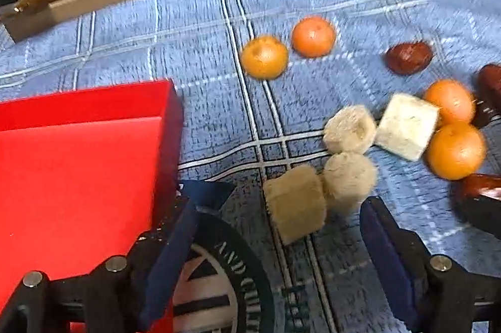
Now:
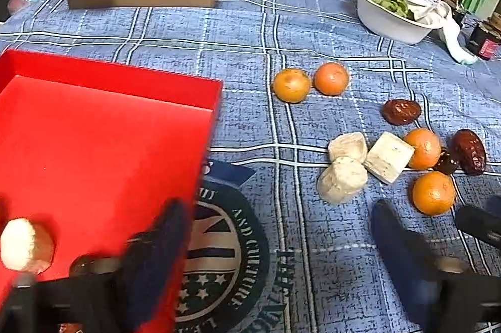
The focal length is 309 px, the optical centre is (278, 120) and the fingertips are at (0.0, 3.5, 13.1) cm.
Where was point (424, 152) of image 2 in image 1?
[453, 108]
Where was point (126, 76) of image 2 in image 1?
[71, 103]
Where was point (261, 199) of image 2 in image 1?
[250, 221]
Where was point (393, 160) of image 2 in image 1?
[412, 134]
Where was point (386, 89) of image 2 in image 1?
[385, 33]
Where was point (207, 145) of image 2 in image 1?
[170, 162]
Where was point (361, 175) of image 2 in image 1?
[374, 158]
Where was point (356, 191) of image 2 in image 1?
[373, 179]
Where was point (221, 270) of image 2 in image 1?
[216, 324]
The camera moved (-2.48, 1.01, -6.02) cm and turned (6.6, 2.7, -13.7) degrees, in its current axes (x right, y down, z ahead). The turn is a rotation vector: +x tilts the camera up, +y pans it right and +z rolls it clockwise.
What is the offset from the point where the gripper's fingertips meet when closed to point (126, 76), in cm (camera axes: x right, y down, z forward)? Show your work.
In image 1: (71, 103)
Lens distortion: too large to triangulate
Depth by eye ~ 23.6 cm
Right of the camera ~ -12.8 cm
Down from the camera ~ -3.6 cm
From the fingertips = (right, down, depth) - fingertips = (-12.8, -3.6, 23.6) - (0.0, 3.5, 13.1) = (-12.8, -7.1, 10.5) cm
If I closed now, would that point be between the fingertips? no
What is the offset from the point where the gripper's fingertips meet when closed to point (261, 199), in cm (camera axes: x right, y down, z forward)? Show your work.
In image 1: (250, 221)
Lens distortion: small
Without the rotation = (250, 221) rotated by (-6.6, -2.7, 13.7) degrees = (205, 251)
Shift in x = 205 - 261 = -56 px
Pixels from centre = 205 - 278 = -73 px
Depth = (focal length * move right - pixels from centre * move ahead) / shift = (309 * (-2.48) - (-73) * (-6.02)) / (-56) = (-766.32 - 439.46) / (-56) = -1205.78 / (-56) = 21.5 cm
Right of the camera ~ -1.2 cm
Down from the camera ~ 5.7 cm
From the fingertips = (right, down, depth) - fingertips = (-1.2, 5.7, 21.5) - (0.0, 3.5, 13.1) = (-1.2, 2.2, 8.4) cm
If I closed now, would that point be between the fingertips? no
